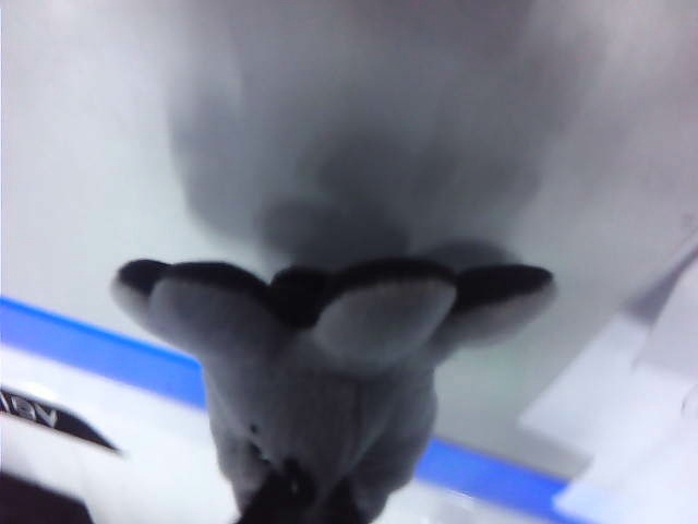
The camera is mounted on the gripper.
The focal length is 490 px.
In camera coordinates, the grey plush octopus near (327, 360) has a depth of 0.082 meters.
The estimated depth of point (88, 81) from the camera is 0.128 meters.
From where the picture was taken, point (505, 379) is about 0.156 meters away.
Between point (536, 156) and point (348, 484), the one lying at greater depth is point (536, 156).
Point (238, 112) has a depth from the camera of 0.122 meters.
The distance from the camera to point (43, 216) is 0.166 meters.
